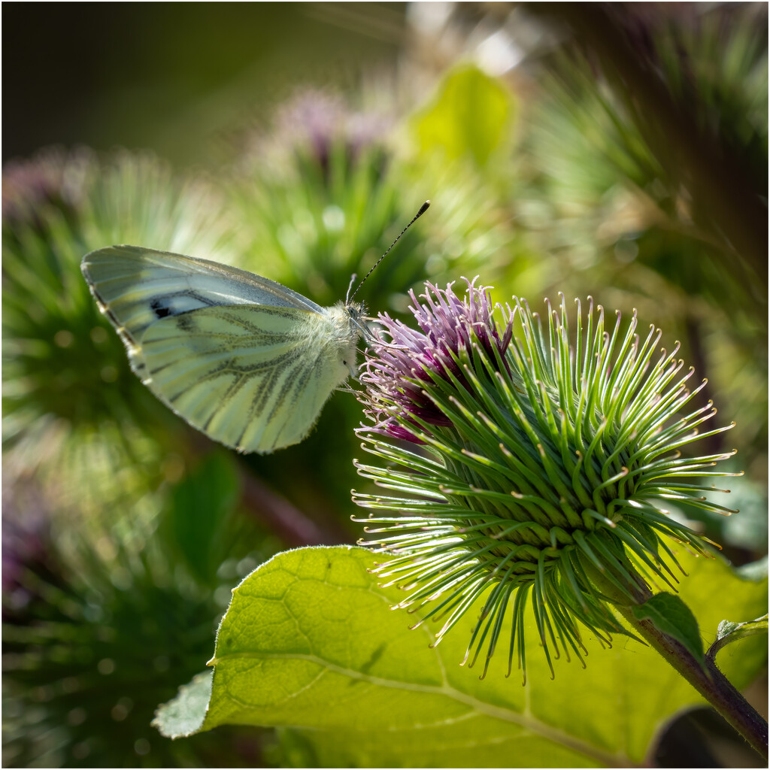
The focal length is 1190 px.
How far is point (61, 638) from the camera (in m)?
0.14
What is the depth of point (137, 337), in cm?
11.9
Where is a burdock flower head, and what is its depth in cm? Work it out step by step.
Location: (527, 467)
Edges: (413, 294), (622, 630)
Size in the image = sqrt((622 - 413)^2 + (630 - 294)^2) = 396 px
Real size: about 3.1 cm
Depth = focal length * real size / size in the image = 1190 * 3.1 / 396 = 9.3 cm
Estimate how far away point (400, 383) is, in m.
0.10
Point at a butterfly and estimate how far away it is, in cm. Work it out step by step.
Location: (228, 344)
Edges: (84, 276), (337, 386)
Size in the image = sqrt((337 - 84)^2 + (386 - 276)^2) = 276 px
Real size: about 2.8 cm
Depth = focal length * real size / size in the image = 1190 * 2.8 / 276 = 12.1 cm
